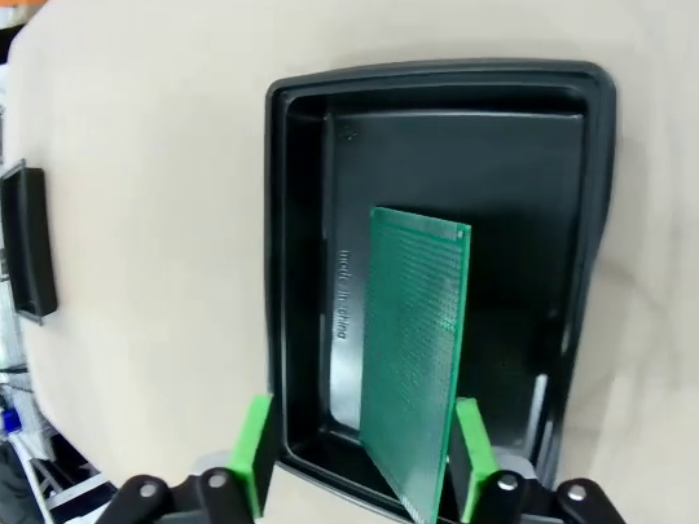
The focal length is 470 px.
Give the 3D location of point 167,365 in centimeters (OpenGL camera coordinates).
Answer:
(-14.0, -7.8, -33.1)

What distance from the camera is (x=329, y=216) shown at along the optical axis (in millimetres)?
217

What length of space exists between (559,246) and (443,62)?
0.256 ft

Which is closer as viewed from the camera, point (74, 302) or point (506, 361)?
point (506, 361)

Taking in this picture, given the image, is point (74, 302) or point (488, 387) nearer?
point (488, 387)

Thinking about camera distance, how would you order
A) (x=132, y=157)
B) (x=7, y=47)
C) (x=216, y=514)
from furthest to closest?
(x=7, y=47)
(x=132, y=157)
(x=216, y=514)

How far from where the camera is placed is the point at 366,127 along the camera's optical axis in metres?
0.199

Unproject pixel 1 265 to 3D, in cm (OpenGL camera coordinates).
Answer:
(-117.8, 0.8, -125.9)

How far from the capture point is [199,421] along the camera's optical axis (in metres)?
0.320

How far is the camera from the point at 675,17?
0.389ft

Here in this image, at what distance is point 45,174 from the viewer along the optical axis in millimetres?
439

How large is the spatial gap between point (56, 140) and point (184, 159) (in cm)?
24.9

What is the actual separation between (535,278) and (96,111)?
0.368 metres

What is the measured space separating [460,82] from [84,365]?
18.84 inches

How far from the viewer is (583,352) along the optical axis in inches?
6.34

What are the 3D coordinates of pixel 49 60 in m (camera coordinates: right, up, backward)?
(-0.336, 0.234, -0.411)

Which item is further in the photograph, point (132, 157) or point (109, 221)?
point (109, 221)

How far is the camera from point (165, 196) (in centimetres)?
29.8

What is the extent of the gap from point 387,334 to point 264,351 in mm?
106

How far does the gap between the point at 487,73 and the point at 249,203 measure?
0.502 feet

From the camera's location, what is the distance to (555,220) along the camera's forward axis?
0.159 meters

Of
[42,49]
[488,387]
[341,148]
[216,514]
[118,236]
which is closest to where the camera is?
[216,514]

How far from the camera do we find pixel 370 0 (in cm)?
18.8
